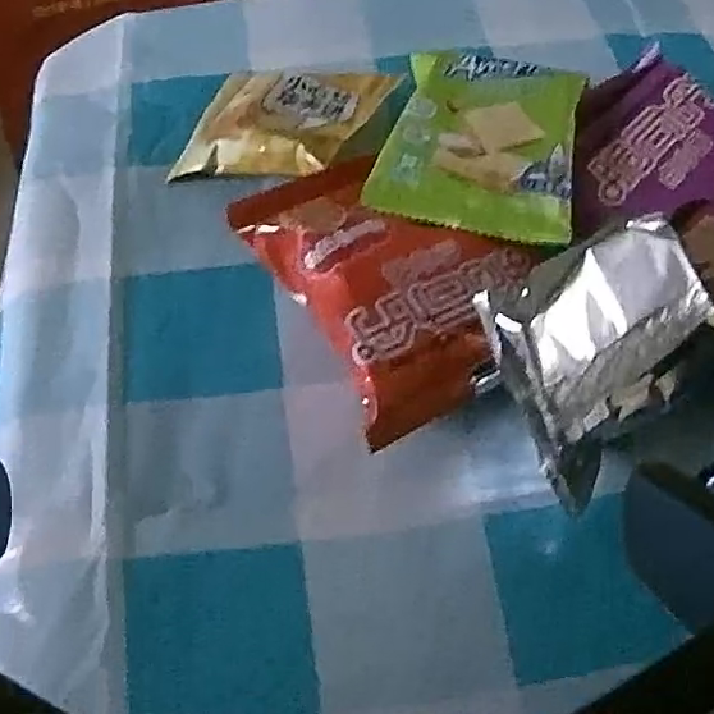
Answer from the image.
Please estimate how far the small yellow packet seen at (284, 122) lies from the purple packet seen at (706, 173).
A) 0.289 m B) 0.158 m
Answer: B) 0.158 m
Please estimate how far the green packet seen at (476, 147) lies from the silver foil packet seen at (591, 346).
A) 0.046 m B) 0.326 m C) 0.088 m D) 0.170 m
Answer: C) 0.088 m
Please estimate how far the red packet seen at (412, 307) lies from the bench seen at (220, 390).
A) 0.070 m B) 0.044 m C) 0.018 m D) 0.028 m
Answer: A) 0.070 m
Report the depth value at the red packet seen at (412, 307).
A) 0.294 m B) 0.189 m
Answer: A) 0.294 m
Tell me which of the small yellow packet seen at (284, 122) and the silver foil packet seen at (591, 346) sits nearer to the lens.
A) the small yellow packet B) the silver foil packet
Answer: B) the silver foil packet
Would the green packet seen at (476, 147) go between two walls 0.14 m apart?
A) Yes B) No
Answer: A) Yes
From the camera, how far is the green packet seen at (476, 147)?
A) 0.473 m B) 0.325 m
Answer: B) 0.325 m
